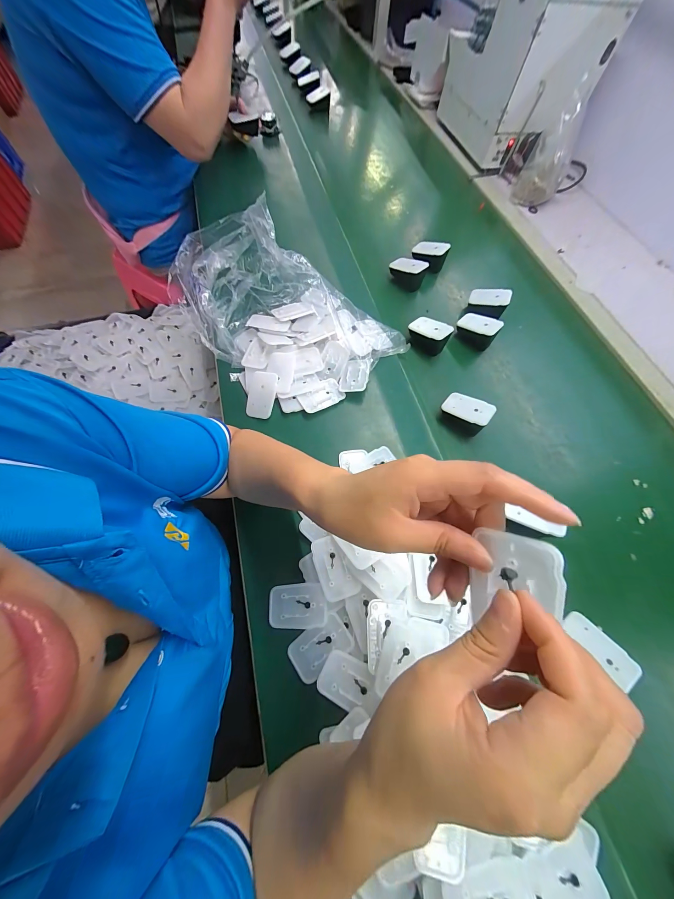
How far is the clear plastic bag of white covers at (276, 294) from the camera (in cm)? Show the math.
Edges: (200, 229), (361, 392)
True span: about 37.1 cm
Span in the image = sqrt((361 - 200)^2 + (392 - 229)^2) = 229 px
Focal length: about 290 px
Distance = focal length * true span / span in the image = 290 * 37.1 / 229 = 47.0 cm
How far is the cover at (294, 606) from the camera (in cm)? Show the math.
Edges: (269, 606), (327, 606)
True span: about 6.6 cm
Span in the image = 327 - 269 = 58 px
Distance = focal length * true span / span in the image = 290 * 6.6 / 58 = 33.0 cm
